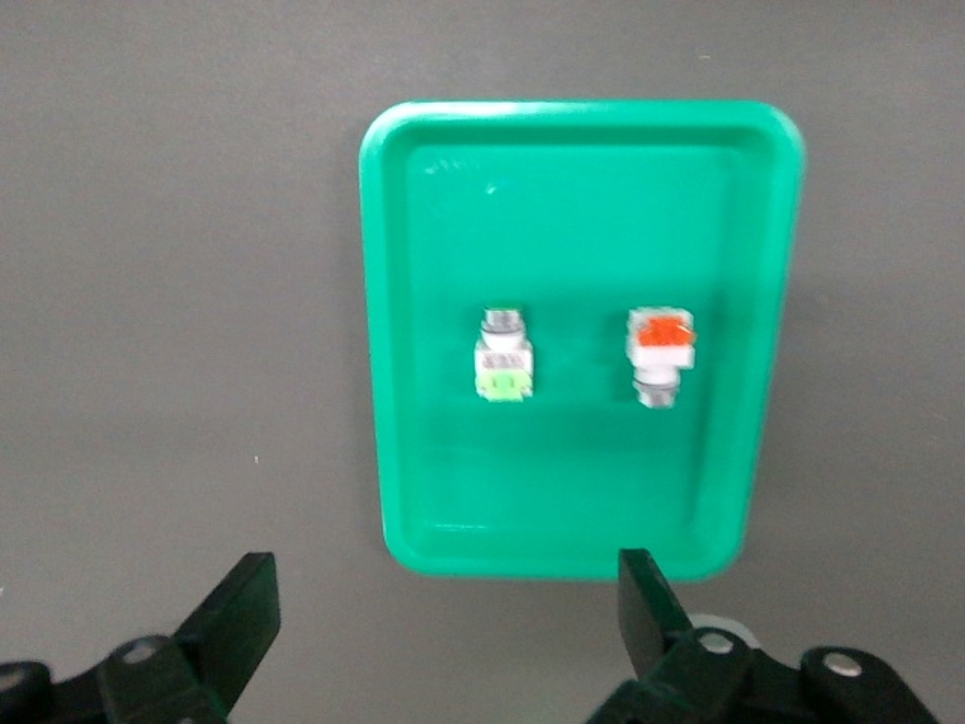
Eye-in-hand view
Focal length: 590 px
[request] How far ahead of the fingertips is the green tray at (581, 211), measured along the gripper's pointing direction? A rough figure will do. Reply in plain English.
[reply] Around 230 millimeters forward.
[request] In the wrist view, how should the gripper be shifted to sit in line with the green tray at (581, 211)? A rough figure will do. Reply in plain English.
[reply] 71 millimeters to the right and 145 millimeters up in the tool frame.
